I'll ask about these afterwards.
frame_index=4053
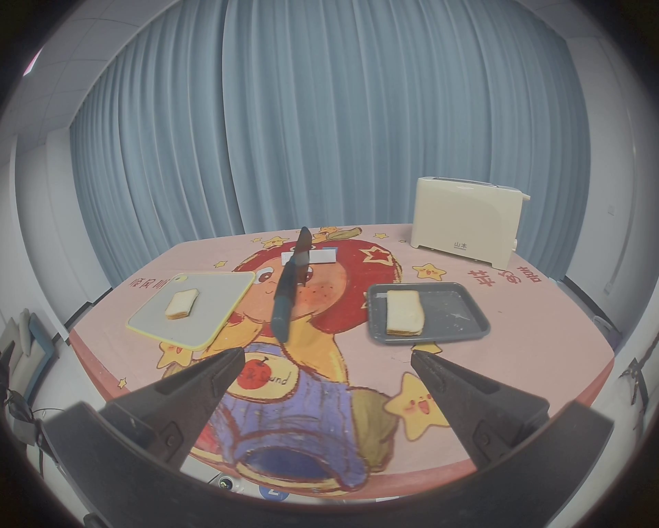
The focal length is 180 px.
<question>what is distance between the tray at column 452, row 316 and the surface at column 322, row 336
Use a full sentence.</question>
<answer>A string stretched from the tray at column 452, row 316 to the surface at column 322, row 336 would measure 177 mm.</answer>
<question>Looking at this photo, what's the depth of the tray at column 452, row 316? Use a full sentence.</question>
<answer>The tray at column 452, row 316 sits 208 mm from the camera.</answer>
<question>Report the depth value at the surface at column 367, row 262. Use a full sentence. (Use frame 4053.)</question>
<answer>The surface at column 367, row 262 is at a depth of 363 mm.</answer>
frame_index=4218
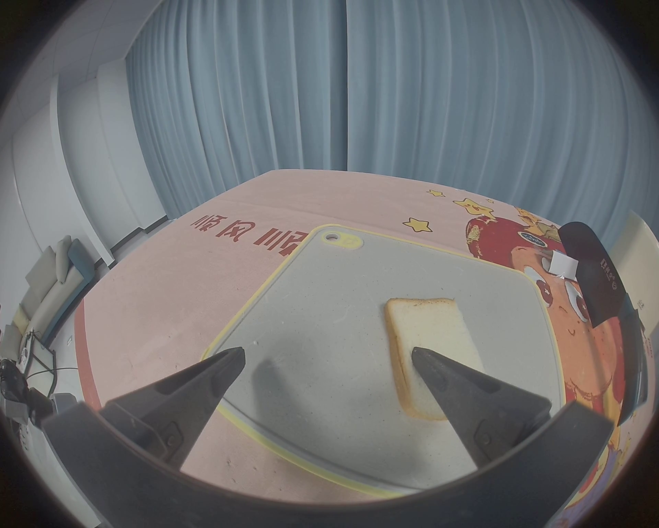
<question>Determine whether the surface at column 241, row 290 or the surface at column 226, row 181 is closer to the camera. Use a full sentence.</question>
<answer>Between the surface at column 241, row 290 and the surface at column 226, row 181, the one that comes first in depth is the surface at column 241, row 290.</answer>
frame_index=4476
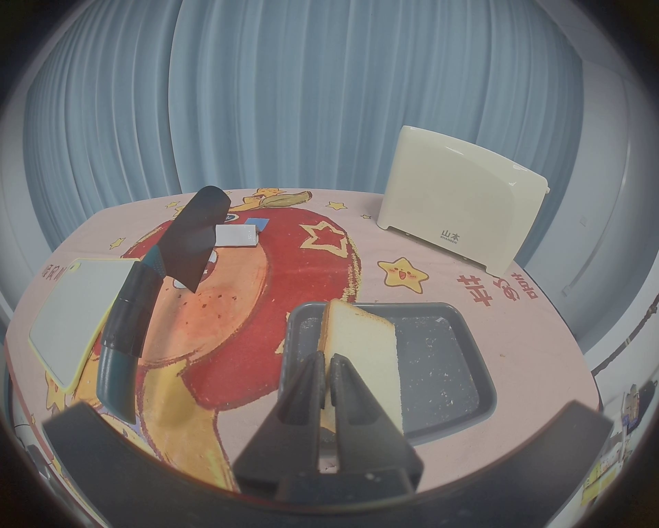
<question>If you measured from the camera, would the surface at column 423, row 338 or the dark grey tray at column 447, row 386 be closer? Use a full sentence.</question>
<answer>Looking at the surface at column 423, row 338 and the dark grey tray at column 447, row 386, what sits nearer the lens is the dark grey tray at column 447, row 386.</answer>
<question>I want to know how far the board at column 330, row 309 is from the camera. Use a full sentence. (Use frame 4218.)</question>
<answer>The board at column 330, row 309 lies at roughly 125 mm from the camera.</answer>
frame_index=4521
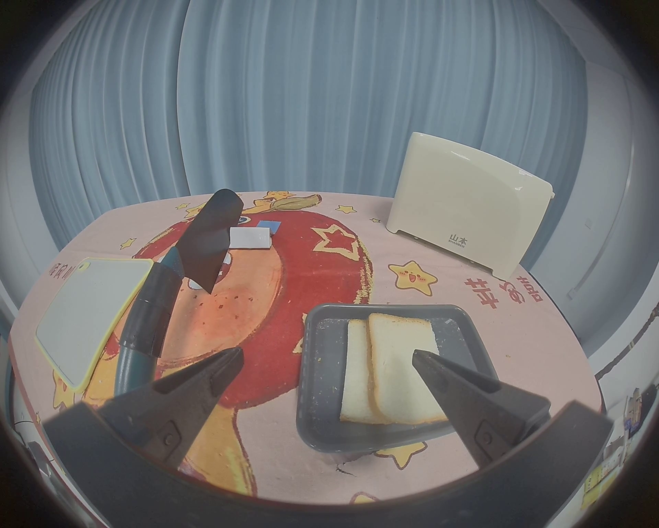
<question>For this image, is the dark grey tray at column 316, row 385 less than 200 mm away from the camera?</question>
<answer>Yes</answer>
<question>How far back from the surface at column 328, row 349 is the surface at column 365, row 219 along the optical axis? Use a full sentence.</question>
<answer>Relative to the camera, the surface at column 365, row 219 is deeper than the surface at column 328, row 349 by 195 mm.</answer>
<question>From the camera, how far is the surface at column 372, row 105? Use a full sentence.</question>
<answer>Judging by eye, the surface at column 372, row 105 is 627 mm from the camera.</answer>
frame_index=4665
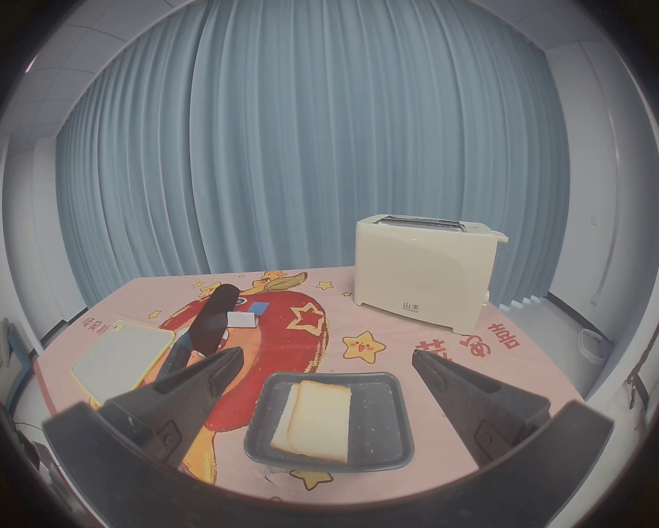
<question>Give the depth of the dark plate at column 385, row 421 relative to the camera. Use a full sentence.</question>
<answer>The camera sees the dark plate at column 385, row 421 at a depth of 143 mm.</answer>
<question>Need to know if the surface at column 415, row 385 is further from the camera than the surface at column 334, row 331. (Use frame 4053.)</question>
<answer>No</answer>
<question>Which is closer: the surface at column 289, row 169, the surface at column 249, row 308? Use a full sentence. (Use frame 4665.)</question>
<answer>Depth-wise, of the surface at column 289, row 169 and the surface at column 249, row 308, the nearer is the surface at column 249, row 308.</answer>
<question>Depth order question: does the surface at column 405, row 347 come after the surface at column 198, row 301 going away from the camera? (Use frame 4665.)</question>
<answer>No</answer>
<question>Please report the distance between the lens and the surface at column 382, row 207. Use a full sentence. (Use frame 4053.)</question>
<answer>The camera depth at the surface at column 382, row 207 is 1004 mm.</answer>
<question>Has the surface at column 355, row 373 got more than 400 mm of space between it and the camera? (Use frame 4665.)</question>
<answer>No</answer>
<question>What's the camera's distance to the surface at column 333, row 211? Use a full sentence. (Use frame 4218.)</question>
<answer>Judging by eye, the surface at column 333, row 211 is 244 mm from the camera.</answer>
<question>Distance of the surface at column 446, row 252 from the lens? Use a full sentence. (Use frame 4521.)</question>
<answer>The camera depth at the surface at column 446, row 252 is 257 mm.</answer>
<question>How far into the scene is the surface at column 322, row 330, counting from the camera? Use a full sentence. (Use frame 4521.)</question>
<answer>The distance between the lens and the surface at column 322, row 330 is 141 mm.</answer>
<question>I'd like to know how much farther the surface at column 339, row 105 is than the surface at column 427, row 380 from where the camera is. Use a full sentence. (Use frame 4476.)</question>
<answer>The depth of the surface at column 339, row 105 exceeds that of the surface at column 427, row 380 by 508 mm.</answer>
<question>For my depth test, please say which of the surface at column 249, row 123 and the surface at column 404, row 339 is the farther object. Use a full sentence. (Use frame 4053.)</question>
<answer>Between the surface at column 249, row 123 and the surface at column 404, row 339, the one lying at greater depth is the surface at column 249, row 123.</answer>
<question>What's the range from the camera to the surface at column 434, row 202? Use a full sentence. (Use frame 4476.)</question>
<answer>The depth of the surface at column 434, row 202 is 217 mm.</answer>
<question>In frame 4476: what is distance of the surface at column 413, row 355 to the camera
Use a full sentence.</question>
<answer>Along the camera's viewing axis, the surface at column 413, row 355 is 126 mm out.</answer>
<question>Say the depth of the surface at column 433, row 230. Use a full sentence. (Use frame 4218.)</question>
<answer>The camera sees the surface at column 433, row 230 at a depth of 202 mm.</answer>
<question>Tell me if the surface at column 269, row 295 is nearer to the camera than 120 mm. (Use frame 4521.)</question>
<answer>No</answer>
